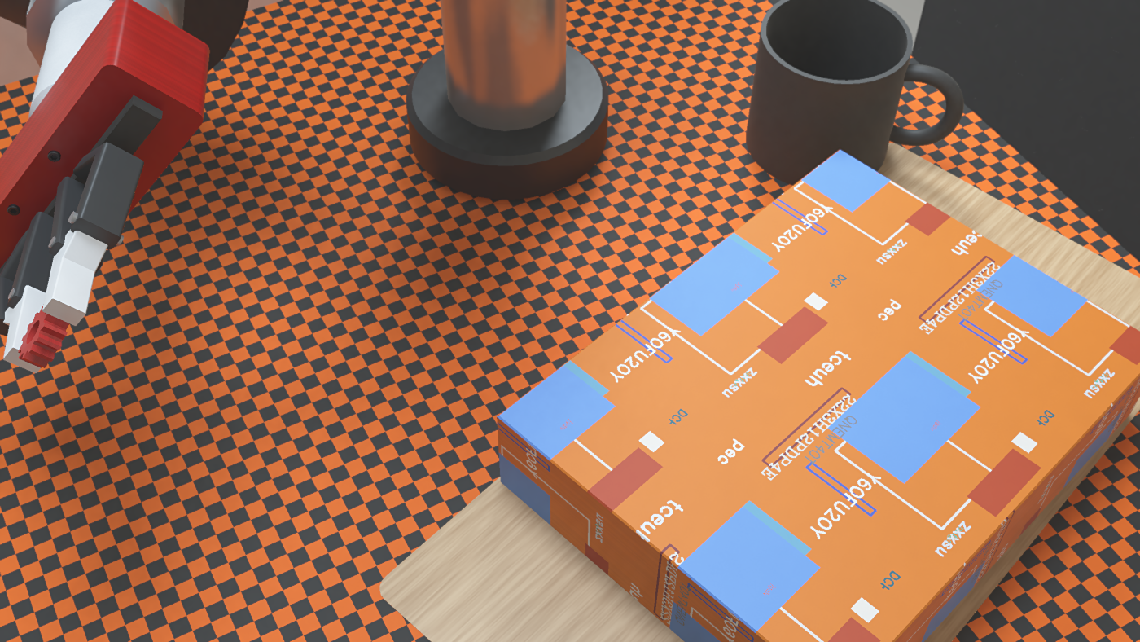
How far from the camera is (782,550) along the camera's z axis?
1.924ft

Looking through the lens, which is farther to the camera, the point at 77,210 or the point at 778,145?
the point at 778,145

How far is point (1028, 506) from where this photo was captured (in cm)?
62.1

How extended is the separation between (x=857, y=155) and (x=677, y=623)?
317mm

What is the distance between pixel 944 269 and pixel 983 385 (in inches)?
2.96

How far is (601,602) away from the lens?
632mm

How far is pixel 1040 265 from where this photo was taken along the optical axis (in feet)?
2.536

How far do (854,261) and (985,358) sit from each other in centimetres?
8.4

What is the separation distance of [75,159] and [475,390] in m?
0.243

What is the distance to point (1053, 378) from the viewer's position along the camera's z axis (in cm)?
64.8

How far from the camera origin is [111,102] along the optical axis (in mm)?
536

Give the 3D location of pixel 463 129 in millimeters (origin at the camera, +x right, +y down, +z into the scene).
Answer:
(-62, -112, 793)

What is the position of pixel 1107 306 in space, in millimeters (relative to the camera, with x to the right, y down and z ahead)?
(297, -8, 753)

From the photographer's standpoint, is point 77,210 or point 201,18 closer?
point 77,210

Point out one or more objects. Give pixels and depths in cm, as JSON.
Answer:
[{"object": "gear", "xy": [42, 339], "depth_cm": 49.6}]

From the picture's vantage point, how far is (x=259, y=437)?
0.692 metres

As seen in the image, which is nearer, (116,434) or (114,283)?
(116,434)

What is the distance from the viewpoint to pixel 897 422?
2.070 feet
